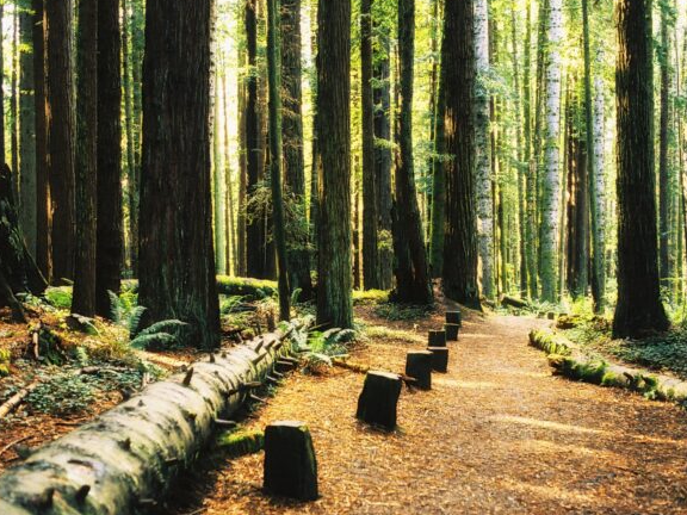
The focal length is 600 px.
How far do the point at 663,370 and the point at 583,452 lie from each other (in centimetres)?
402

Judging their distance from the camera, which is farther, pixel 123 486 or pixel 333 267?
pixel 333 267

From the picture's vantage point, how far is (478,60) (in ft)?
55.6

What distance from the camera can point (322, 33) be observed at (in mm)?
9730

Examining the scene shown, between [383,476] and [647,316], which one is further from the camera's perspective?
[647,316]

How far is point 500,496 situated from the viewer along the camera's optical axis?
182 inches

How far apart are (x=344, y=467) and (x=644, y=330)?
763 cm

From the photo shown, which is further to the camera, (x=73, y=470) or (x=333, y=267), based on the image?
(x=333, y=267)

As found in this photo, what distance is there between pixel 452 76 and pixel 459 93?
0.44 m

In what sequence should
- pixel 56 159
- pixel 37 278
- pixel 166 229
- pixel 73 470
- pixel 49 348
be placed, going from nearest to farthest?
pixel 73 470 < pixel 49 348 < pixel 166 229 < pixel 37 278 < pixel 56 159

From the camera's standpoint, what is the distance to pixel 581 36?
63.8 feet

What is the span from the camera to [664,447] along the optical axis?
566 centimetres

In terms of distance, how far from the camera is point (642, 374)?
25.8 ft

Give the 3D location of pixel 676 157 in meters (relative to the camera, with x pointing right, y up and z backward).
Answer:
(19.94, 5.95, -35.58)

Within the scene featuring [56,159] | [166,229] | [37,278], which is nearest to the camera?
[166,229]

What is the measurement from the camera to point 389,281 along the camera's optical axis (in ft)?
80.6

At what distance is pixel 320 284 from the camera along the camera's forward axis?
1018 cm

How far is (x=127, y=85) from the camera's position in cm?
2280

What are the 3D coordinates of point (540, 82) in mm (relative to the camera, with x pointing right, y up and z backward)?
(8873, 7849, -26804)

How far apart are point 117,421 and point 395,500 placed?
6.90ft

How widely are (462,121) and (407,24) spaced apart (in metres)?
2.94

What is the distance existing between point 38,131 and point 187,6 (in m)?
8.52

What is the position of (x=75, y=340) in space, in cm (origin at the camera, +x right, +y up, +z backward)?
(-287, -89, -638)
